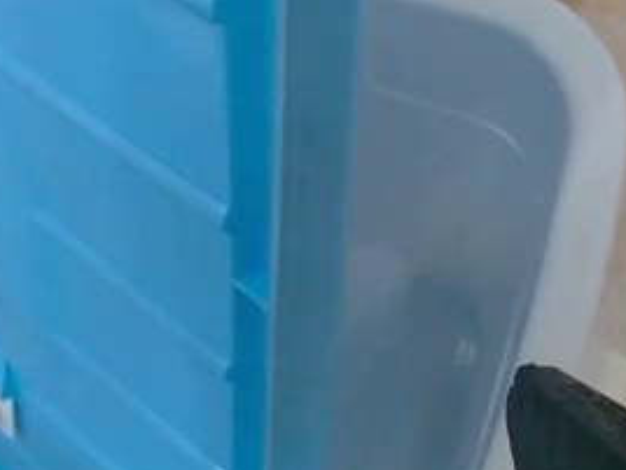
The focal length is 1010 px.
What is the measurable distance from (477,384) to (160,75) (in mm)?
267

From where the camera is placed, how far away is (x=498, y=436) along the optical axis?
21.7cm

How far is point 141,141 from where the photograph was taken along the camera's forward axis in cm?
17.5

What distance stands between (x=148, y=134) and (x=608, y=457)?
0.314ft

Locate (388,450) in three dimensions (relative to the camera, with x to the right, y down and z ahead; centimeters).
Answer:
(2.9, 8.4, 39.5)

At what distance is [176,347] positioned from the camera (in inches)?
8.08

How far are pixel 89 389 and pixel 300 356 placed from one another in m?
0.081

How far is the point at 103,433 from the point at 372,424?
0.163 metres

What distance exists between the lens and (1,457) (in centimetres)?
32.8

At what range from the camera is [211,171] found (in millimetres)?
165

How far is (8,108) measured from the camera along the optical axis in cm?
20.3

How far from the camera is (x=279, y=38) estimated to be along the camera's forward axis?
139mm

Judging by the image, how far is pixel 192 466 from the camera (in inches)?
9.17

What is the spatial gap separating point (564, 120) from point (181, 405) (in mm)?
115

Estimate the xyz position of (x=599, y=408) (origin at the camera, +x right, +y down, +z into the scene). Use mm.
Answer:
(34, 21, 123)

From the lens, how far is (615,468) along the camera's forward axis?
10.9cm

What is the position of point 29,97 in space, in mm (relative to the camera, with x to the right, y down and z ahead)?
(-55, -27, 193)

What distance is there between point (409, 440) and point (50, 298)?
7.85 inches
